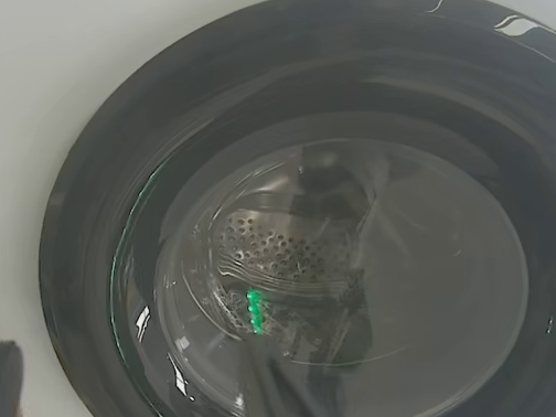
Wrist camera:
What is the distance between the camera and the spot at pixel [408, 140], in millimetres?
413
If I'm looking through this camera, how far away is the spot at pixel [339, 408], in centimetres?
51.5
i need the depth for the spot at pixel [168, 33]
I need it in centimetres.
35.8
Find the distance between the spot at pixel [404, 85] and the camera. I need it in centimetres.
37.2
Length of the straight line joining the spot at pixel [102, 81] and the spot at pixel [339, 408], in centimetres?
35.6
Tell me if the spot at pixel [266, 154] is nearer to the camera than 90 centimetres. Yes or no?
Yes
